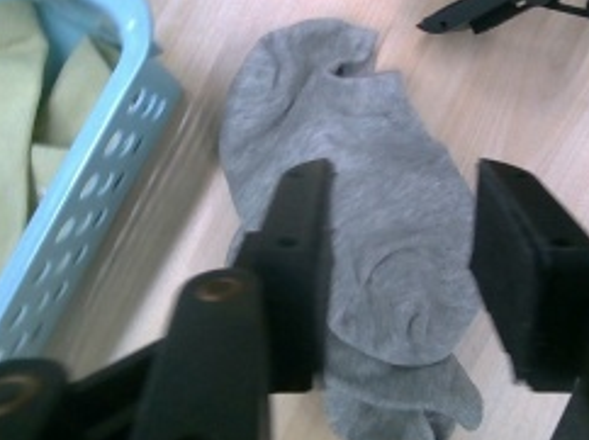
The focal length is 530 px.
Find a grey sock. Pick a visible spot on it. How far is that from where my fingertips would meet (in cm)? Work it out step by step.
Where the fingertips would meet: at (398, 205), depth ~ 11.4 cm
Grey sock: at (315, 108), depth ~ 20.2 cm
Forward = object depth - fingertip depth = 20.2 - 11.4 = 8.8 cm
Right of the fingertips ~ -2.4 cm
Down from the fingertips ~ -3.1 cm
Distance = sqrt(forward**2 + right**2 + down**2) = sqrt(8.8**2 + (-2.4)**2 + (-3.1)**2) = 9.6 cm
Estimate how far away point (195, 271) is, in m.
0.216
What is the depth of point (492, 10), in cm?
19.9
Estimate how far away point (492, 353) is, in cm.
23.1
